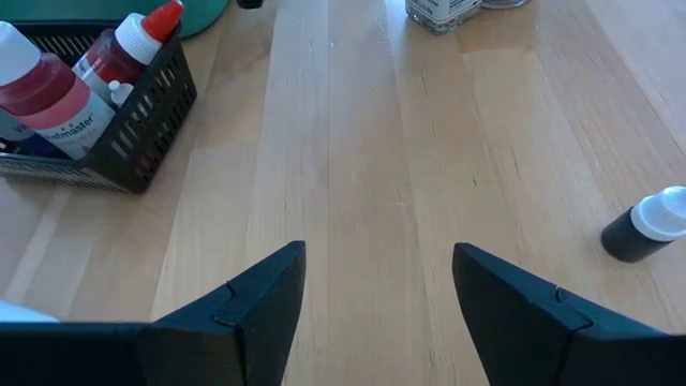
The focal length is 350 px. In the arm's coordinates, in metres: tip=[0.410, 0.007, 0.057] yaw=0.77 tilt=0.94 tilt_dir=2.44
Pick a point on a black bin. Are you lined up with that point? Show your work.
Black bin: pixel (118, 166)
Spot straight below the gripper: (387, 311)
Error right in the image ≈ -0.142 m
Error up in the image ≈ 0.075 m
Image right, in the arm's axes = (cos(yaw), sin(yaw)) = (cos(0.77), sin(0.77)) = (0.718, 0.696)
Image up, in the arm's axes = (-sin(yaw), cos(yaw)) = (-0.696, 0.718)
Move = error right * image right + error up * image up = -0.142 * (0.718, 0.696) + 0.075 * (-0.696, 0.718) = (-0.154, -0.045) m
Target = tip + move = (0.410, 0.007) + (-0.154, -0.045) = (0.256, -0.038) m
Distance to move = sqrt((-0.154)^2 + (-0.045)^2) = 0.160 m
Lined up (within 0.02 m)? 0.160 >= 0.02, so no
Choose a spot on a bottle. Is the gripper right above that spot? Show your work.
Bottle: pixel (649, 225)
Spot straight below the gripper: (387, 311)
Error right in the image ≈ 0.107 m
Error up in the image ≈ 0.020 m
Image right, in the arm's axes = (cos(yaw), sin(yaw)) = (cos(0.77), sin(0.77)) = (0.718, 0.696)
Image up, in the arm's axes = (-sin(yaw), cos(yaw)) = (-0.696, 0.718)
Move = error right * image right + error up * image up = 0.107 * (0.718, 0.696) + 0.020 * (-0.696, 0.718) = (0.063, 0.089) m
Target = tip + move = (0.410, 0.007) + (0.063, 0.089) = (0.473, 0.096) m
Distance to move = sqrt(0.063^2 + 0.089^2) = 0.109 m
Lined up (within 0.02 m)? 0.109 >= 0.02, so no
